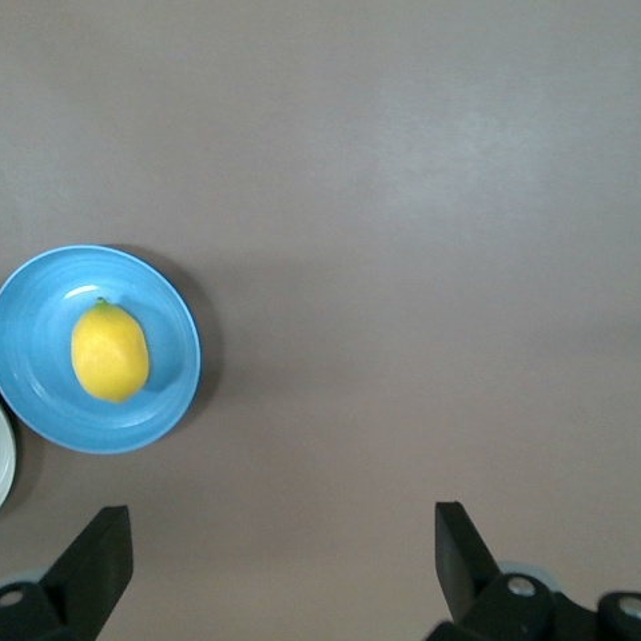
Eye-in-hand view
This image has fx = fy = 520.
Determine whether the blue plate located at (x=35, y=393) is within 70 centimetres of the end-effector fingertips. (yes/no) Yes
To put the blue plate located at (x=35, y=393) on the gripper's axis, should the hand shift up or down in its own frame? Down.
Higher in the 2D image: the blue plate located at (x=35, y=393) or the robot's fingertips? The blue plate located at (x=35, y=393).
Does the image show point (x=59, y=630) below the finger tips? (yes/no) Yes.
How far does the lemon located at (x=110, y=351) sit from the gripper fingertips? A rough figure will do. Approximately 0.30 metres.
